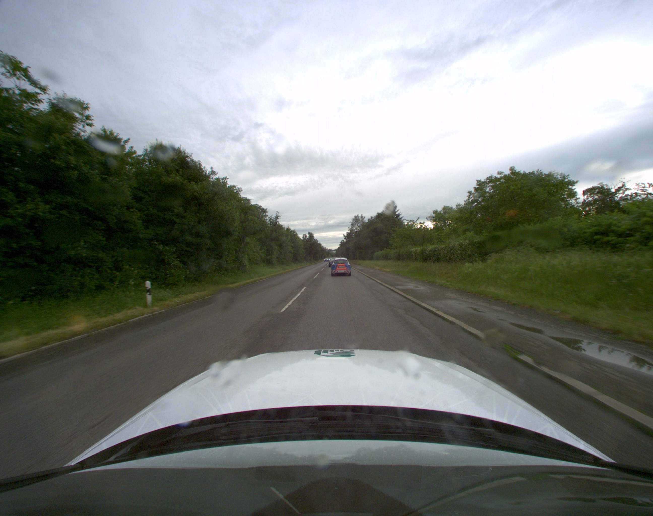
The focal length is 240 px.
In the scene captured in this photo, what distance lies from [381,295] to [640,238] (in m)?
9.46

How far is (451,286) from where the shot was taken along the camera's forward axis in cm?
1043

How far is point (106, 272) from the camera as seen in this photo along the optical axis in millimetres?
11311

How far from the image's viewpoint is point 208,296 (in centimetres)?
1133

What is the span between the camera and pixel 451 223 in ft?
110

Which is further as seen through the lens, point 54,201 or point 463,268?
point 463,268

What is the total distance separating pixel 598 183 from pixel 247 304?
72660 mm

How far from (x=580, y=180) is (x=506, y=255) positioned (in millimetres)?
14247

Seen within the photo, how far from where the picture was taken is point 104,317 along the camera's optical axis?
7499mm

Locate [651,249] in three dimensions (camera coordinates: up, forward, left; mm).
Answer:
(234, 8308, -10904)

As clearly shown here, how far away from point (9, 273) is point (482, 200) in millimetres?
28290

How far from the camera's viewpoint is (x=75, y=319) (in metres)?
7.66

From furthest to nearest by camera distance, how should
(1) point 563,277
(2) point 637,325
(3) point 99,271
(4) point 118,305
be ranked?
(3) point 99,271, (4) point 118,305, (1) point 563,277, (2) point 637,325

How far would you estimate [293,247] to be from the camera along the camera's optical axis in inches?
2407

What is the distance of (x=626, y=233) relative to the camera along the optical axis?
936cm

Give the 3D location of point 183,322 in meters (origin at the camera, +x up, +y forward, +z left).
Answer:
(-1.76, 6.56, 3.97)

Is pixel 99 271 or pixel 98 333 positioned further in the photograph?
pixel 99 271

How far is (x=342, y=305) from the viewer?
25.6 feet

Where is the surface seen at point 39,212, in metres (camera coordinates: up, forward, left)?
(1.32, 7.51, 8.97)

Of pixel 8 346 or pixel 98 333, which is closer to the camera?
pixel 8 346

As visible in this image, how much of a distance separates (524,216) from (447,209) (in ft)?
39.5

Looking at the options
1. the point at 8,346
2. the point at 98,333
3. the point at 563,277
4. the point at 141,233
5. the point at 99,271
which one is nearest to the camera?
the point at 8,346

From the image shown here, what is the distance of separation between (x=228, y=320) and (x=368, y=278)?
1241cm
